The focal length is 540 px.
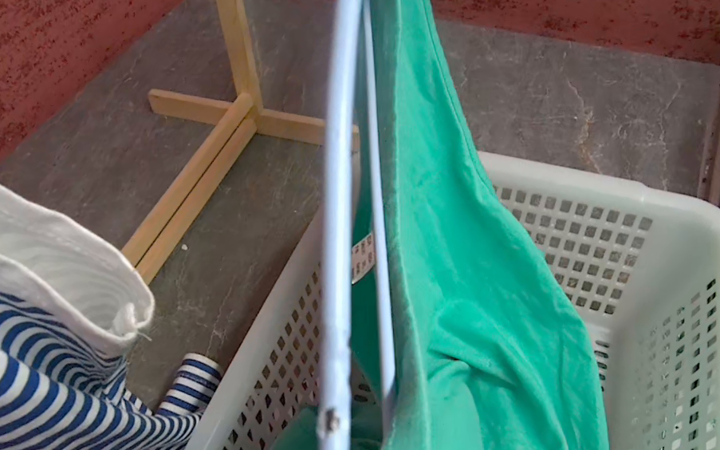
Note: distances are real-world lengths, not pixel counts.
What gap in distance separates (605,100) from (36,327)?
616 mm

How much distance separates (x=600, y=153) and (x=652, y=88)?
0.129 m

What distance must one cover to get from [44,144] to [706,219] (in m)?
0.658

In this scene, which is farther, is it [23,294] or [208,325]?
[208,325]

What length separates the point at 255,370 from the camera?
30.1 centimetres

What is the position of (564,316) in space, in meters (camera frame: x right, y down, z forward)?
(0.097, 0.042, 0.257)

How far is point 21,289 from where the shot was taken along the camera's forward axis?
15.2 centimetres

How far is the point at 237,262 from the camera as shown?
496mm

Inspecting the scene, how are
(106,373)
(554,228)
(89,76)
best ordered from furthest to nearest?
(89,76)
(554,228)
(106,373)

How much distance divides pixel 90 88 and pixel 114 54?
0.066 metres

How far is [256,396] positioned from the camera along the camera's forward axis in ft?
0.992

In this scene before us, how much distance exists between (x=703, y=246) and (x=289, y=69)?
0.507 meters

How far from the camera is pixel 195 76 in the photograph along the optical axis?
2.333 ft

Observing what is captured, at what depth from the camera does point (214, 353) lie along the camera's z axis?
42.9 cm

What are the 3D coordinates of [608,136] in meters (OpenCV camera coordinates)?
(0.254, -0.079, 0.589)

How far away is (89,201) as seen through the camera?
0.563m

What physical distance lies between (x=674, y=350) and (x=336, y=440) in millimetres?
343

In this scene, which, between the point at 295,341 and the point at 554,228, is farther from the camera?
the point at 554,228

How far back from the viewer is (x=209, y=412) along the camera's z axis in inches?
10.94

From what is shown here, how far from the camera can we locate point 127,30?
767mm

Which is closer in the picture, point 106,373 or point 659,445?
point 106,373

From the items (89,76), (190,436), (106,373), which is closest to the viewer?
(106,373)

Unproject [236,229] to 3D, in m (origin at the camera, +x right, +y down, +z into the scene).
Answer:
(-0.122, 0.007, 0.526)
